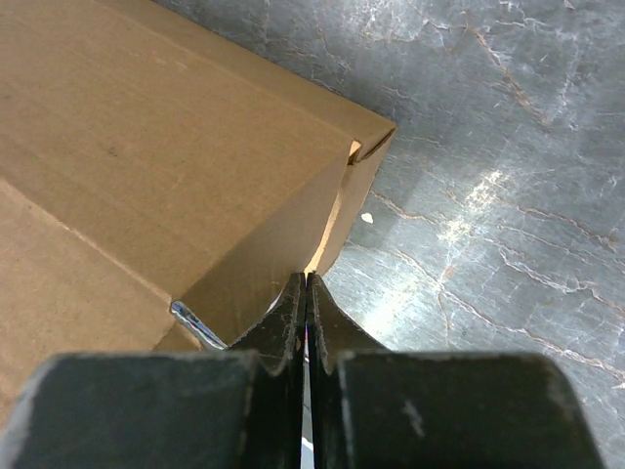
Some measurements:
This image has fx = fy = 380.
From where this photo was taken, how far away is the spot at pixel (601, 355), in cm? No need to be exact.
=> 19 centimeters
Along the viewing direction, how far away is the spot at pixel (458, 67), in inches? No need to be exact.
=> 6 inches
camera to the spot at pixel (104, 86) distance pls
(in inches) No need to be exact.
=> 6 inches
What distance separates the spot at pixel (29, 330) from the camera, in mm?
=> 119 millimeters
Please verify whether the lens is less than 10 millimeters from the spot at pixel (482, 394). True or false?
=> false
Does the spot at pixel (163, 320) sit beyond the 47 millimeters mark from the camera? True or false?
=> true
